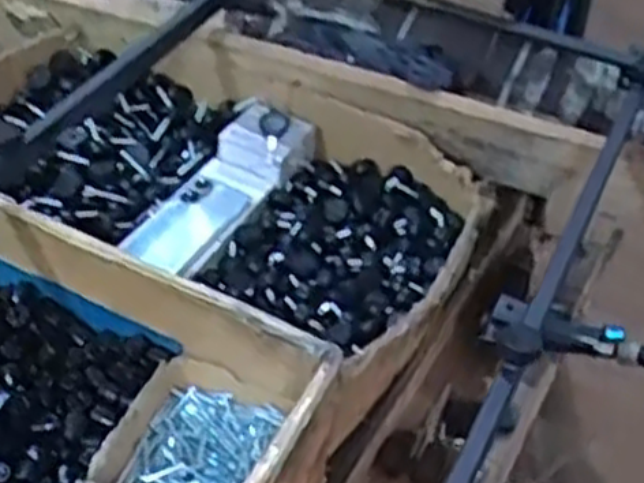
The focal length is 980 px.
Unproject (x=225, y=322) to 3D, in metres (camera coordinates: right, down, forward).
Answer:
(-0.082, 0.069, 0.845)

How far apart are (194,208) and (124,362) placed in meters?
0.22

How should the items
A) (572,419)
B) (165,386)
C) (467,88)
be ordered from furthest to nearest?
1. (572,419)
2. (467,88)
3. (165,386)

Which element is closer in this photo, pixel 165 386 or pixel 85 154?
pixel 165 386

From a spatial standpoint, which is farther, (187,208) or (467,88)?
(467,88)

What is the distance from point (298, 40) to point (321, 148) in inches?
5.94

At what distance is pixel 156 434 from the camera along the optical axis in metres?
0.90

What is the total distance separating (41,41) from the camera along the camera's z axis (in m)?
1.20

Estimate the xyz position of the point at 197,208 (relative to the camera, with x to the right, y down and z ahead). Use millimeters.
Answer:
(-137, -37, 1078)

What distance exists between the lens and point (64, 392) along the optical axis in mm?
896

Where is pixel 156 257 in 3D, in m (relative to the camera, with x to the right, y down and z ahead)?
(-0.172, 0.016, 1.020)

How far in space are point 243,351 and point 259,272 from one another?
0.18 m

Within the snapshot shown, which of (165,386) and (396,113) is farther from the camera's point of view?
(396,113)

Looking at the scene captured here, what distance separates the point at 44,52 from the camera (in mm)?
1199

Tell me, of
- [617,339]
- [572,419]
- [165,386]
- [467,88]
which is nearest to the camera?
[165,386]

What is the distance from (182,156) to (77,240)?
339mm

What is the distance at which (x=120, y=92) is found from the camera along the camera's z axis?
1209mm

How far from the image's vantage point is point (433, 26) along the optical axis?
1.21 m

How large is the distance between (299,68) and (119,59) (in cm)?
24.1

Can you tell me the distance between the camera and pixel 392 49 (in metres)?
1.15

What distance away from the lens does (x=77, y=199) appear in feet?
3.60

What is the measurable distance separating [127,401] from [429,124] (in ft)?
1.63

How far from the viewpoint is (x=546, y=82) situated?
115.2 cm
